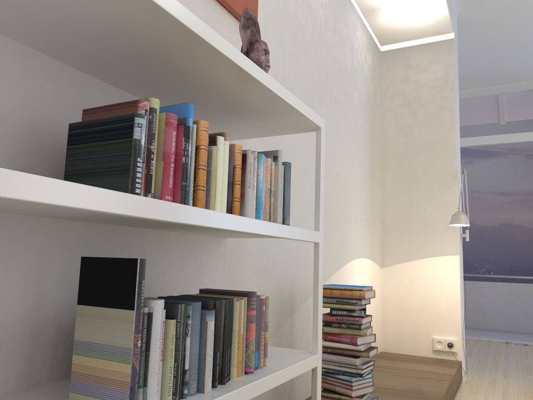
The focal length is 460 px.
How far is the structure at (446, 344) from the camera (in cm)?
413.7
